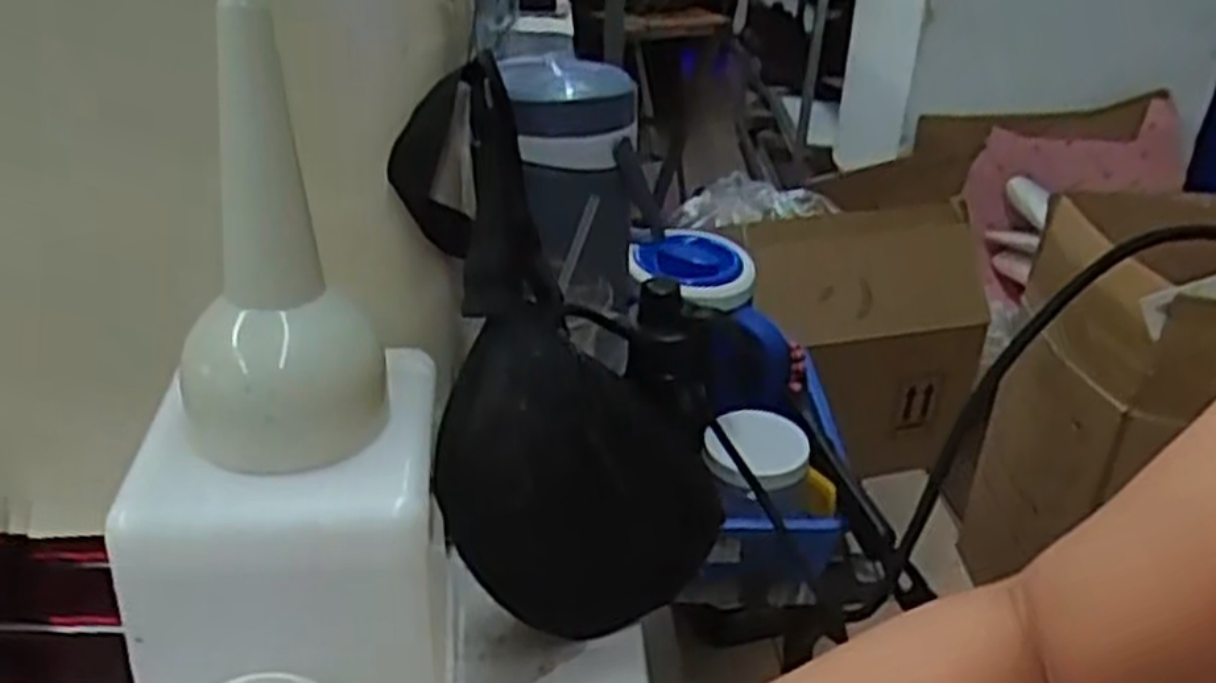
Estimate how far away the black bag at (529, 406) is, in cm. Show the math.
Endpoints: (489, 55), (585, 639)
Real size ≈ 30.7 cm
Size in the image = √((585 − 489)² + (639 − 55)²) = 592 px
Focal length ≈ 1050 px
Distance from the camera = focal length × real size / size in the image = 1050 × 30.7 / 592 = 54.5 cm
